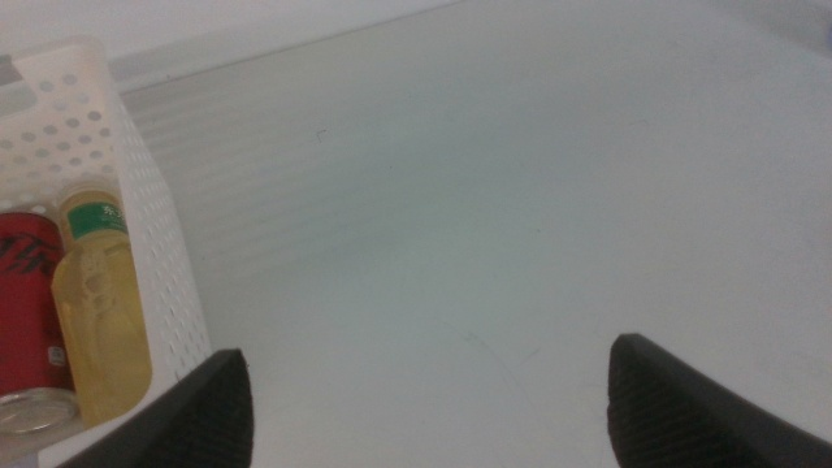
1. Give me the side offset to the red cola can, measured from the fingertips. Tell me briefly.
22.7 centimetres left.
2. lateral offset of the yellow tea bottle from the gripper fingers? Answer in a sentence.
It comes to 18.7 centimetres left.
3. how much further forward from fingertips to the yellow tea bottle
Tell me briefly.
20.7 centimetres or so.
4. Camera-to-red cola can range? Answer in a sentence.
It's roughly 34.1 centimetres from the lens.
